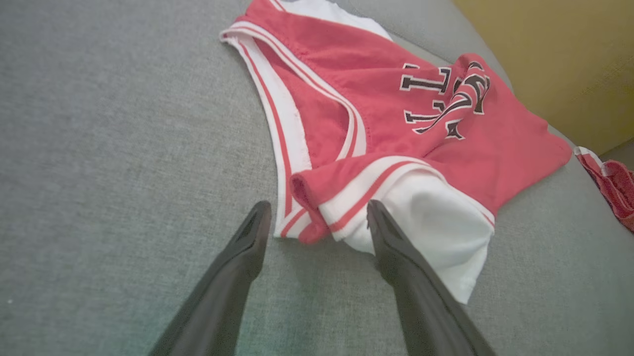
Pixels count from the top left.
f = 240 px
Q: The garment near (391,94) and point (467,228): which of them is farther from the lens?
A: the garment near (391,94)
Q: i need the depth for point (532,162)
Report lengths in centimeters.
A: The depth is 25.4 cm.
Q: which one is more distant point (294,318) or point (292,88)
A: Point (292,88) is farther.
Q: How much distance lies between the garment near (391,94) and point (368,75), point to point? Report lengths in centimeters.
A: That's roughly 2.6 cm.
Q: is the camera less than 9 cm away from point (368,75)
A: no
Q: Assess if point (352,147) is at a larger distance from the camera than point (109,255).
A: yes
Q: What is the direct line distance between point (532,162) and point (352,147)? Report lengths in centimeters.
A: I get 23.3 cm.
